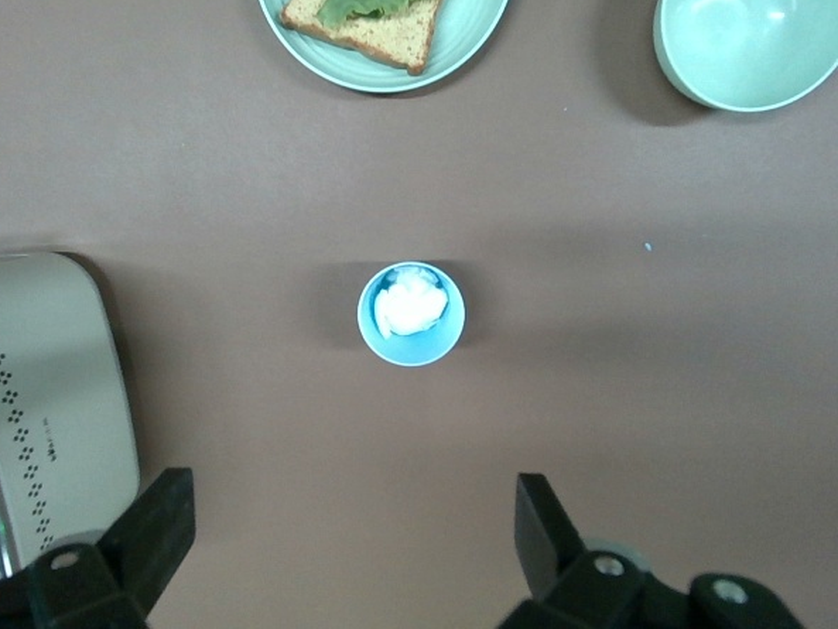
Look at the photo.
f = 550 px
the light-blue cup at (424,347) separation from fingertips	27.0 cm.
